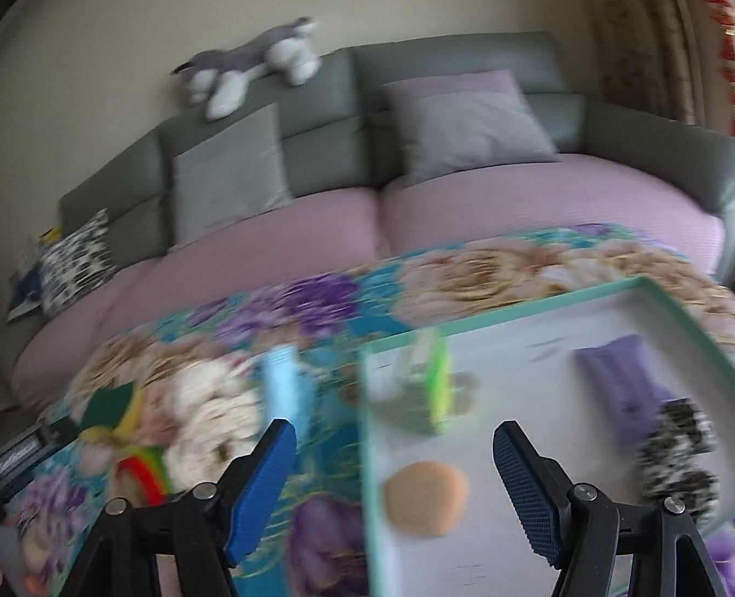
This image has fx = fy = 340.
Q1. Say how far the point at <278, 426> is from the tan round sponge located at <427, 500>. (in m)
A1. Somewhere around 0.124 meters.

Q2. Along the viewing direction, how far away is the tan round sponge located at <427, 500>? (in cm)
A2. The camera is 17.3 centimeters from the tan round sponge located at <427, 500>.

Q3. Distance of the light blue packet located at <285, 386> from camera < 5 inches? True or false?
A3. false

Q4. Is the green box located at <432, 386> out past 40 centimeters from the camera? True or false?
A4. false

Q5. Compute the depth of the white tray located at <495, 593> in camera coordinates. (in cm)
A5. Around 12.1 centimeters.

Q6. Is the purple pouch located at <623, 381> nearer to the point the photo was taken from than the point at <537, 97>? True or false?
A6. true

